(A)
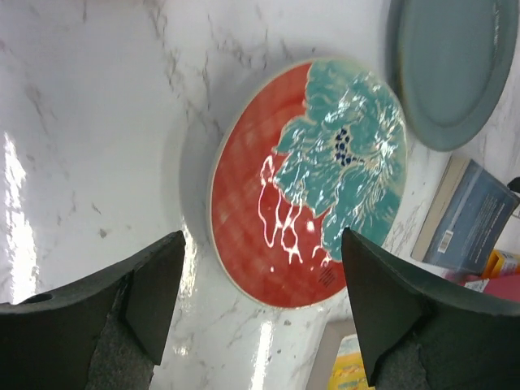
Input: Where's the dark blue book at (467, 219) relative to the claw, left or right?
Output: Right.
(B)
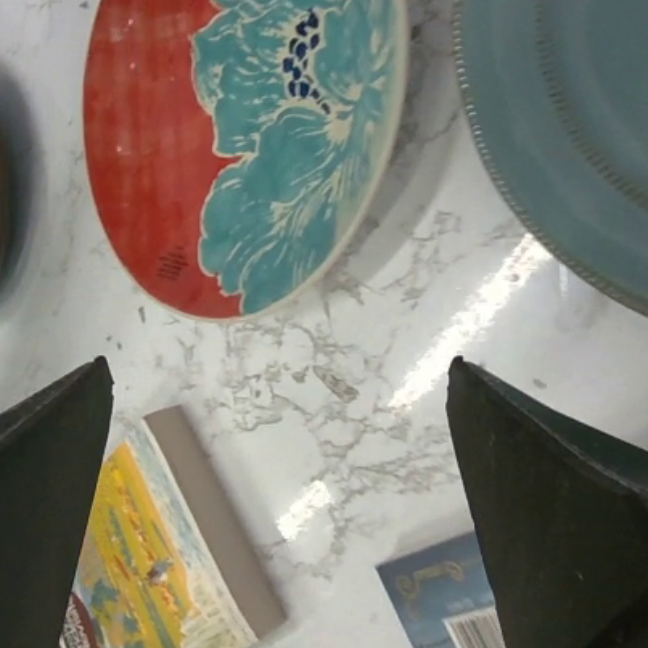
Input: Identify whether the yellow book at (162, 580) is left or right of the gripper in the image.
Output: Left.
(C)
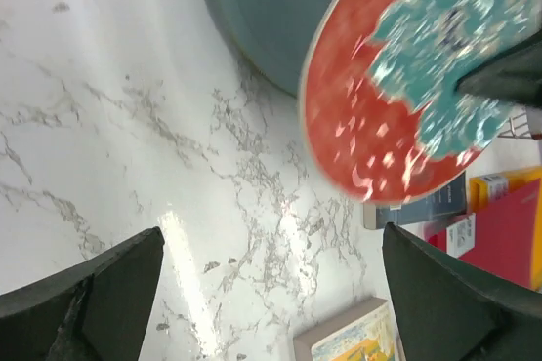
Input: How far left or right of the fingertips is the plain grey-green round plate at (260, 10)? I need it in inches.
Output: 0.5 in left.
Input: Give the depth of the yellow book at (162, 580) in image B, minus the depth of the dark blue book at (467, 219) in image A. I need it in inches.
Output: -3.9 in.
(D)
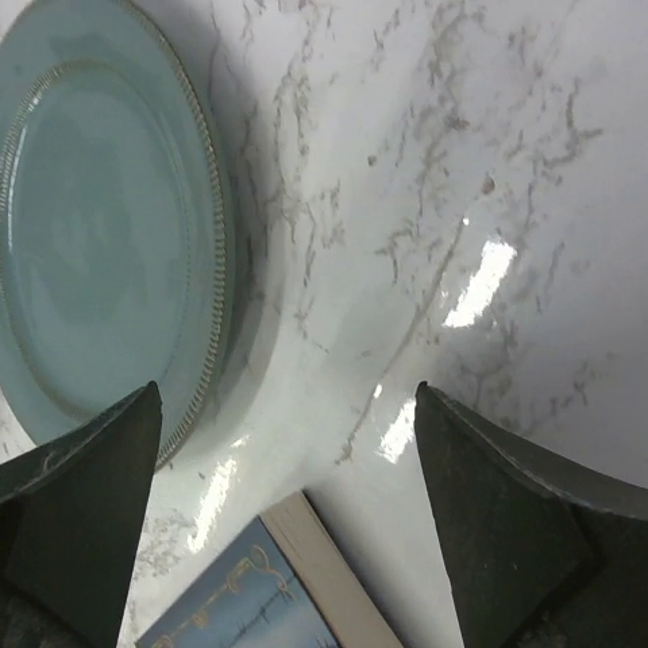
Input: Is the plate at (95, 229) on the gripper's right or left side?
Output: Left.
